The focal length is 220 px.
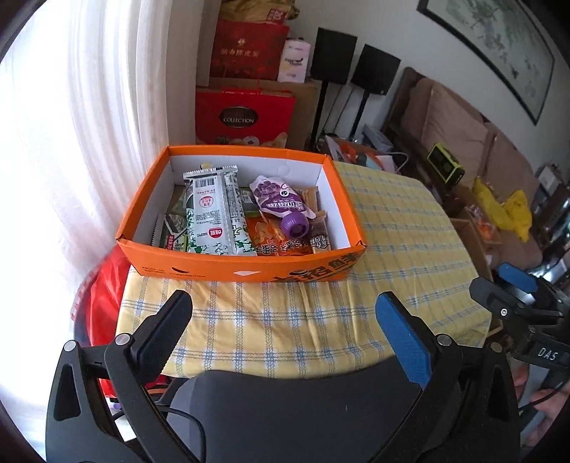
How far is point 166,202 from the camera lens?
0.928ft

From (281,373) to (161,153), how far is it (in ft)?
0.99

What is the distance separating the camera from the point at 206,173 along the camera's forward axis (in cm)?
28.5

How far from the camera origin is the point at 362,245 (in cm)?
20.5

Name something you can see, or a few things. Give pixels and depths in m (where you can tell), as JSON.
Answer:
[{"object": "purple cap", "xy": [295, 226], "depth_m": 0.248}, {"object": "orange box", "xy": [246, 267], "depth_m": 0.192}, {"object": "yellow checked table", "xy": [399, 228], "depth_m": 0.351}, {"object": "curtain", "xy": [107, 107]}]

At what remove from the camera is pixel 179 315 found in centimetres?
8.7

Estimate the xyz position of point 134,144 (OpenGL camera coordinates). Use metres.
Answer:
(-0.258, 0.148, -0.298)

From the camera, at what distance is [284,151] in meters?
0.30

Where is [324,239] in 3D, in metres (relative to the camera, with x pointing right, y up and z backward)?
(0.049, -0.012, -0.257)

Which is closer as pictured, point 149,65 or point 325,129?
point 149,65

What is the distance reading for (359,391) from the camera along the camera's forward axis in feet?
0.51

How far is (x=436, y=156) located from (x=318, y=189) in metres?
0.60

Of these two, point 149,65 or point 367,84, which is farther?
point 367,84

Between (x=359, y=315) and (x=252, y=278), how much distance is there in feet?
0.43

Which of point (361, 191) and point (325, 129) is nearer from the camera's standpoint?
point (361, 191)

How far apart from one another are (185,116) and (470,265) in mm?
705

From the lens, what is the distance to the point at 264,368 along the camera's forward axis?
174 millimetres

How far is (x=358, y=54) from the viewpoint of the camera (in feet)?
2.47
